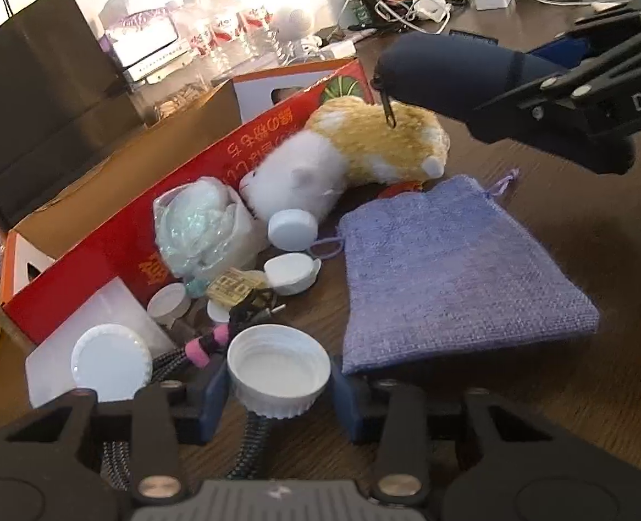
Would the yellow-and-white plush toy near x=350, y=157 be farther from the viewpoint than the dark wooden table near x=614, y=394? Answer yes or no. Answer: yes
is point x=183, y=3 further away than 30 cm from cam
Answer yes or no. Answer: yes
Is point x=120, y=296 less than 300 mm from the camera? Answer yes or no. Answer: yes
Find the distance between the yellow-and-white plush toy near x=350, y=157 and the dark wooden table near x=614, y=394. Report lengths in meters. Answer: Around 0.199 m.
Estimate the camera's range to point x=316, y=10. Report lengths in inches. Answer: Maybe 30.5 in.
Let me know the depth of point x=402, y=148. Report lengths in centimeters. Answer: 23.8 cm.
